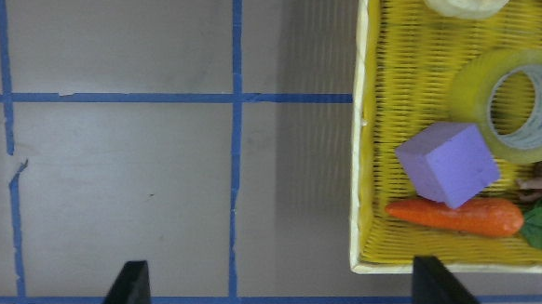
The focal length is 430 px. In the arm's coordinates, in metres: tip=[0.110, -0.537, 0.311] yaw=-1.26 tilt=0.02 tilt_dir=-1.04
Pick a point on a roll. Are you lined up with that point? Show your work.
Roll: pixel (474, 87)
Where the gripper would land: (253, 138)
Error right in the picture ≈ 0.214 m
Error up in the picture ≈ 0.051 m
Picture right, in the arm's axes = (cos(yaw), sin(yaw)) = (cos(-1.26), sin(-1.26)) = (0.306, -0.952)
Picture up, in the arm's axes = (-sin(yaw), cos(yaw)) = (0.952, 0.306)
Move = error right × picture right + error up × picture up = 0.214 × (0.306, -0.952) + 0.051 × (0.952, 0.306) = (0.114, -0.188) m
Target = tip + move = (0.110, -0.537) + (0.114, -0.188) = (0.224, -0.725) m
Length of the move = √(0.114² + (-0.188)²) = 0.220 m
Lined up (within 0.02 m)? 0.220 ≥ 0.02, so no
